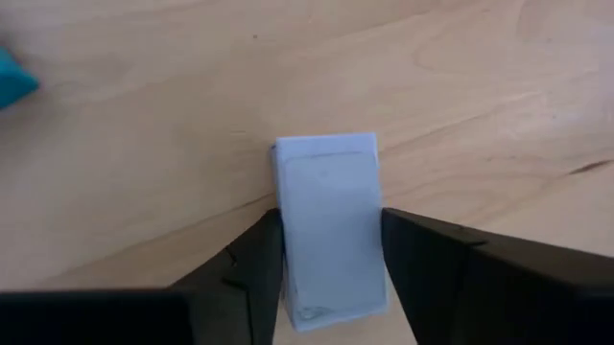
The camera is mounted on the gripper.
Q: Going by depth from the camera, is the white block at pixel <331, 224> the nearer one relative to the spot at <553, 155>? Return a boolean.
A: True
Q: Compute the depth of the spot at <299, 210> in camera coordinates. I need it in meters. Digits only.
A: 0.097
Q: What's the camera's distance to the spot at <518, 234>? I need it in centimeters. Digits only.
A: 13.5
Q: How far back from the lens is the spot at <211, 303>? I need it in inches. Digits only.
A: 1.7
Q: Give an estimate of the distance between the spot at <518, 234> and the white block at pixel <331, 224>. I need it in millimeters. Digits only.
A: 93
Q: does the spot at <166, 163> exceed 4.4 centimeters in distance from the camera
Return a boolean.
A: True
